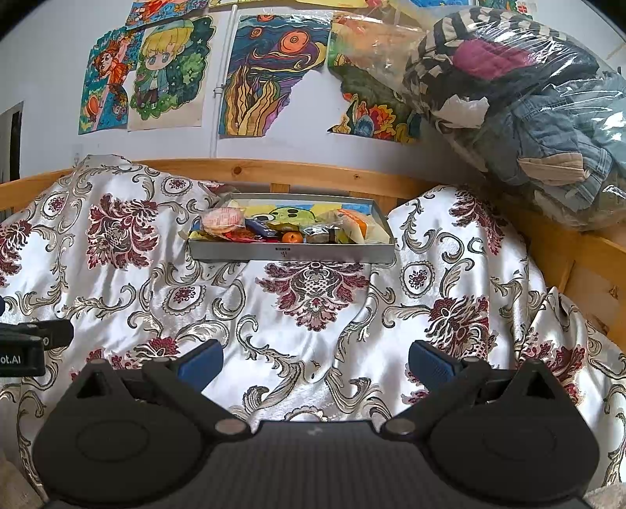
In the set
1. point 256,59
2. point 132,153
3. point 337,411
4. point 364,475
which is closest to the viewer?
point 364,475

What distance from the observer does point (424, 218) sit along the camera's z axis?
0.522 m

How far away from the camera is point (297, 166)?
641 millimetres

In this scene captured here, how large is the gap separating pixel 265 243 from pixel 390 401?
0.988 ft

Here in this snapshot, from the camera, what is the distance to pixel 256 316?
37.9 centimetres

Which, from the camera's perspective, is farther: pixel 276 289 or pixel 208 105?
pixel 208 105

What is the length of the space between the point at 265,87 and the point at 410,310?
0.632m

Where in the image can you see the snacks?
[276, 225]

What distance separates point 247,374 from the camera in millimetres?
289

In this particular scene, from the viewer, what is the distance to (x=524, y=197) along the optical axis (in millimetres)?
421

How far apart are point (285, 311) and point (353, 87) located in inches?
23.03

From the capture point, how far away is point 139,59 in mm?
570

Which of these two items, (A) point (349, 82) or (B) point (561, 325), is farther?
(A) point (349, 82)

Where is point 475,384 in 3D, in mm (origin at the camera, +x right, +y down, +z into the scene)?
(46, 32, 70)

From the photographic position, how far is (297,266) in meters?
0.451

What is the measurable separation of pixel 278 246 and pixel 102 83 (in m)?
0.856

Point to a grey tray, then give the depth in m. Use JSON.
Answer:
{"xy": [292, 251], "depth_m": 0.458}

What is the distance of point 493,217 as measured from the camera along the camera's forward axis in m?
0.485

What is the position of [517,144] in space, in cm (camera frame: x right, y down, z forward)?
(32.0, -20.3, 34.8)
